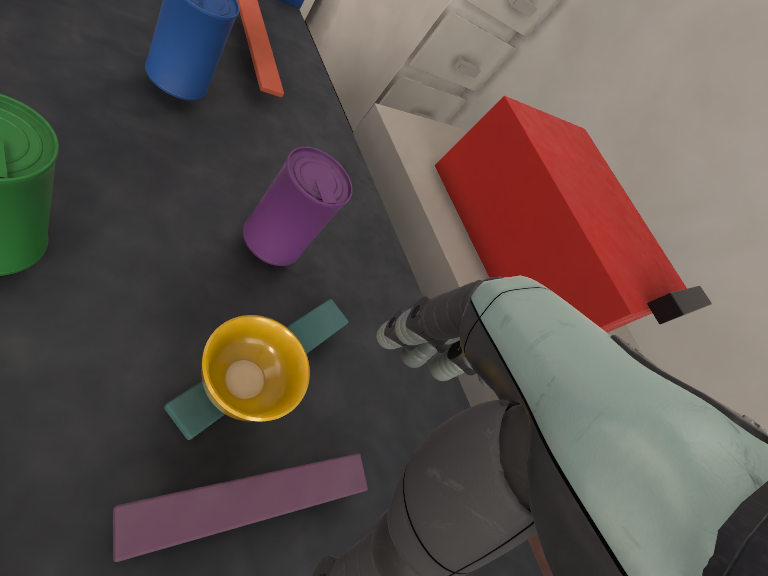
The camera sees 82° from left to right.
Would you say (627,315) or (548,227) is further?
(548,227)

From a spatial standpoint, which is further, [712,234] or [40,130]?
[712,234]

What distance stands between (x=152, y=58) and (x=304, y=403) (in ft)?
1.194

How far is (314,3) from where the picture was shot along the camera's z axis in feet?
7.868

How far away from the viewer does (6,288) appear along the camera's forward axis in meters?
0.305

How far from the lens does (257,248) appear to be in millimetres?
410

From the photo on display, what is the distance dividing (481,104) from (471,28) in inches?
16.35

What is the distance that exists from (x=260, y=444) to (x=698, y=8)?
1989 millimetres

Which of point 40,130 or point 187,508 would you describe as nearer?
point 40,130

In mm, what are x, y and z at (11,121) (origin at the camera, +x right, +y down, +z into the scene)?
(-205, -92, 243)

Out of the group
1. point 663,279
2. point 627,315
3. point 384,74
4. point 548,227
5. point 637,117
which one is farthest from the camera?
point 384,74

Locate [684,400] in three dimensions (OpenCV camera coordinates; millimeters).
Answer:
(52, 20, 77)

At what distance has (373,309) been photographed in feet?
1.644

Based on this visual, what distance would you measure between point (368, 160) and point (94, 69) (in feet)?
1.914

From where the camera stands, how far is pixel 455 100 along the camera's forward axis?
2.209 meters

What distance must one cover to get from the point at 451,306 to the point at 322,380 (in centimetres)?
28.6

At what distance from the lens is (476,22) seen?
6.177 ft

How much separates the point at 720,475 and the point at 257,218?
0.381m

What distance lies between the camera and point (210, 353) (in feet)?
1.020

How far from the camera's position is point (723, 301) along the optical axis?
1.522 meters

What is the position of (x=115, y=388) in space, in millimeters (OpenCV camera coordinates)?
(-192, 72, 315)

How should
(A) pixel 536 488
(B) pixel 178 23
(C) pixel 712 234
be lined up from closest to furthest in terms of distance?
(A) pixel 536 488
(B) pixel 178 23
(C) pixel 712 234

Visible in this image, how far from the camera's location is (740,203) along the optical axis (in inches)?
57.93
